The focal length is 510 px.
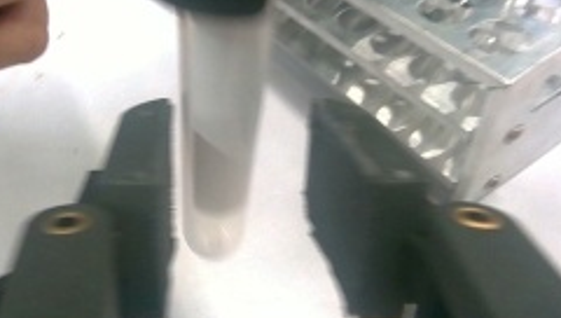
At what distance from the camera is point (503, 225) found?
75 millimetres

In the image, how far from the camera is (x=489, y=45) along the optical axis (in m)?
0.183

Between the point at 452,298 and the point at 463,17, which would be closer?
the point at 452,298

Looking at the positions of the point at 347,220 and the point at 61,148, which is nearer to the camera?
the point at 347,220

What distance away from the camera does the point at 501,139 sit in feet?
0.657

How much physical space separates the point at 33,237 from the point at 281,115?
209 mm

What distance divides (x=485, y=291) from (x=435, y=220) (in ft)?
0.052

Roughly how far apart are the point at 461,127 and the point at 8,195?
21.7 cm

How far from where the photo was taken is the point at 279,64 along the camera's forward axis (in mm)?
294

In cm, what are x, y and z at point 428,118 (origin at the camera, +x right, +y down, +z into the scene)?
(5.9, -1.7, 21.7)

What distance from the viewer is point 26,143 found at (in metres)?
0.271

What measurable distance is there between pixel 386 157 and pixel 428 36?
0.120 meters

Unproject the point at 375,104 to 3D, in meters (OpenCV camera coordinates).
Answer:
(0.043, -0.026, 0.244)

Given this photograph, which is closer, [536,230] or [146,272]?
[146,272]

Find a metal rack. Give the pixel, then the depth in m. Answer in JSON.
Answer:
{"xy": [459, 17], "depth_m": 0.193}

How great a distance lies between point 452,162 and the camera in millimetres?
217

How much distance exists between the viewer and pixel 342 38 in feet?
0.775

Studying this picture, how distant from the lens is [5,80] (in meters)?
0.307
